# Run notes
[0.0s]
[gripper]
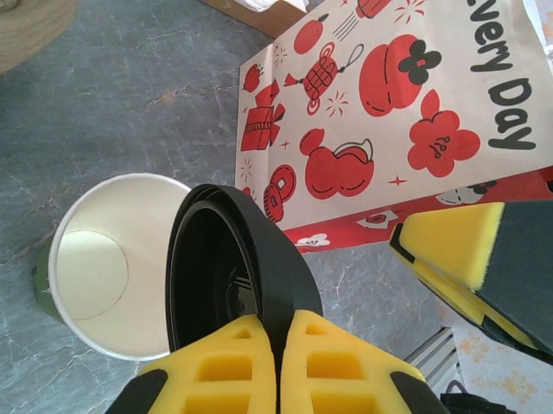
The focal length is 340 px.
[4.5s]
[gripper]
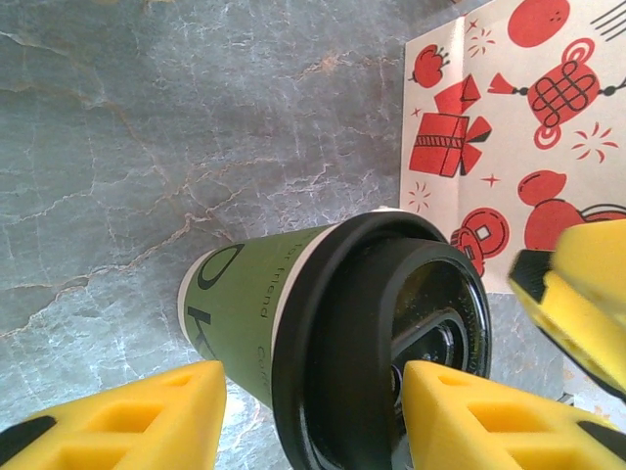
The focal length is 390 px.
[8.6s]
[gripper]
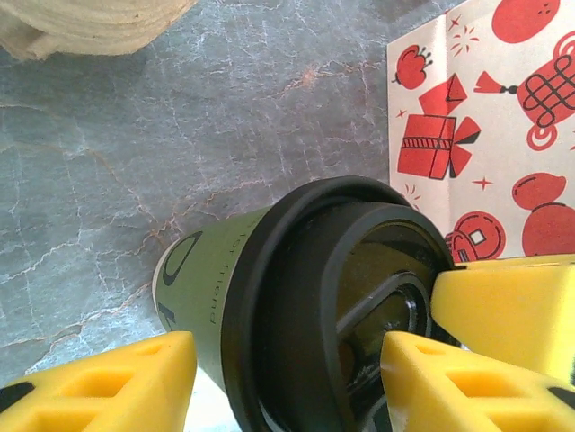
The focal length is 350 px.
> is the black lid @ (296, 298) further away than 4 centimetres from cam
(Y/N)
Y
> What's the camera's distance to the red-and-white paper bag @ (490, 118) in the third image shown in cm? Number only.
22.9
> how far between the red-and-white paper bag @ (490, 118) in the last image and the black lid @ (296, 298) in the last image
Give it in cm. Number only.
21.4
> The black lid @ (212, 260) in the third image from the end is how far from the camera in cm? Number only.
15.5
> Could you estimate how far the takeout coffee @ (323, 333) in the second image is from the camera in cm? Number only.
9.8
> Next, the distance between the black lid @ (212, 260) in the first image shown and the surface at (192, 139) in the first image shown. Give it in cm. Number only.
20.2
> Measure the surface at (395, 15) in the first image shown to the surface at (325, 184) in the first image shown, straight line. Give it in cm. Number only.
12.7
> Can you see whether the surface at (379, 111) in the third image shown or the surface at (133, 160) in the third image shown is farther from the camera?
surface at (379, 111) in the third image shown
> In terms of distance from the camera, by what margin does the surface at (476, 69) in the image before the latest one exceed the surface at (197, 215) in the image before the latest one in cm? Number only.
7.5
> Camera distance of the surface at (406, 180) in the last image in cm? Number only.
28.3
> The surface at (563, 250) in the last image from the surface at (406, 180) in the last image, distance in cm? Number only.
11.5
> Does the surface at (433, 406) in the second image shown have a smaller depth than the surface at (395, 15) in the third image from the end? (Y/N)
Y
